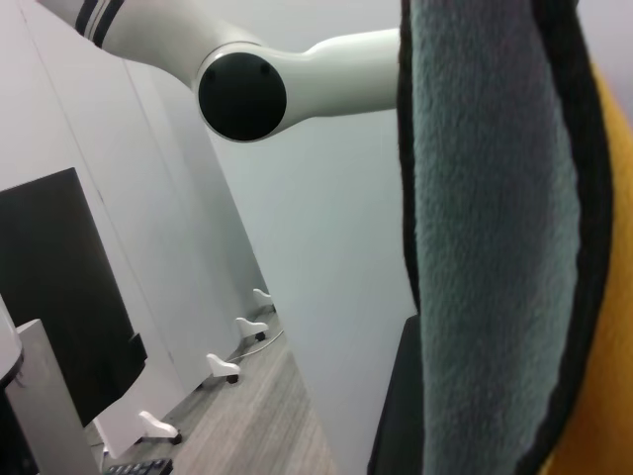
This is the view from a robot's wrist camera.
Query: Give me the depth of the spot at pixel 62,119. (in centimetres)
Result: 202.2cm
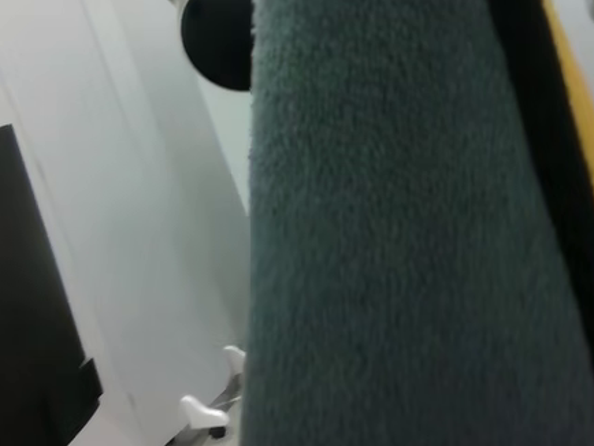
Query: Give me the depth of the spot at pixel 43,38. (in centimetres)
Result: 224.2cm
